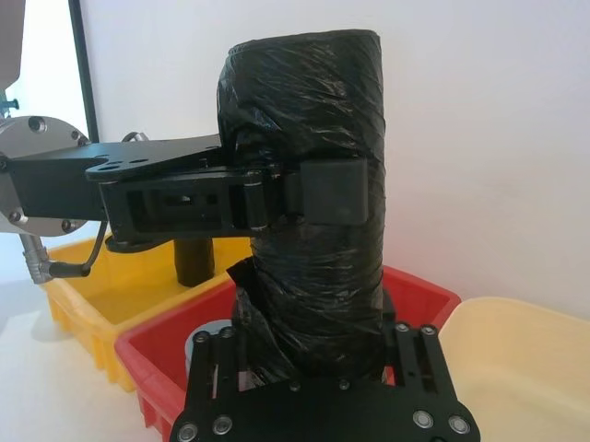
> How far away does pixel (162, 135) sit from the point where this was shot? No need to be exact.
69 cm
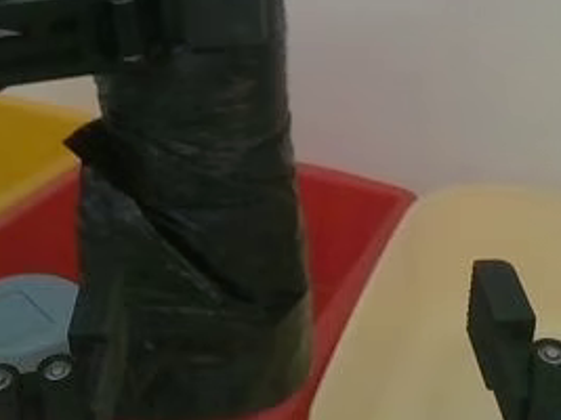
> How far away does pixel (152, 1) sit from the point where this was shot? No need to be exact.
18 cm
